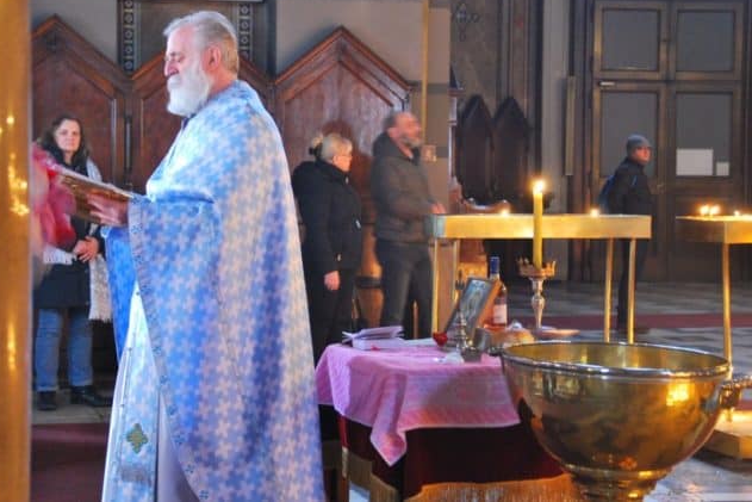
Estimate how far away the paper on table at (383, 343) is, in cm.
399.4
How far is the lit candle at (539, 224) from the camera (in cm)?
376.4
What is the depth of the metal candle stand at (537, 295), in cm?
388.4
